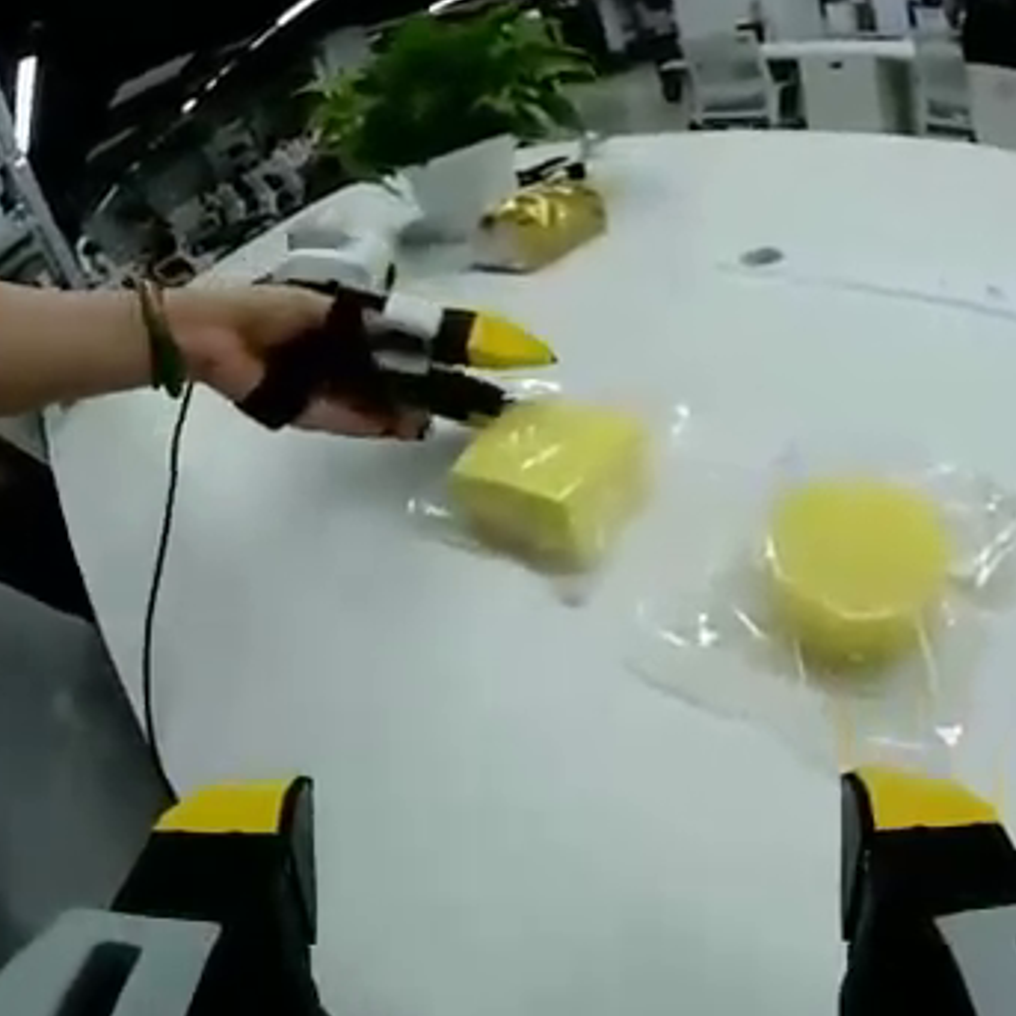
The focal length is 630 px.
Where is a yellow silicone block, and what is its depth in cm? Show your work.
Location: (555, 475)
Edge pixels: (456, 465), (640, 498)
Apparent size = sqrt((640 - 456)^2 + (498 - 465)^2) = 187 px
Physical size: about 9.7 cm
Distance from the camera = focal length * physical size / apparent size = 630 * 9.7 / 187 = 32.7 cm
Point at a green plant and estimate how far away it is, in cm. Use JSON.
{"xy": [448, 81], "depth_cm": 62.0}
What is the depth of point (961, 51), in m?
1.82
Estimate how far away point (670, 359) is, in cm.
42.9
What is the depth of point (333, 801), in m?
0.24
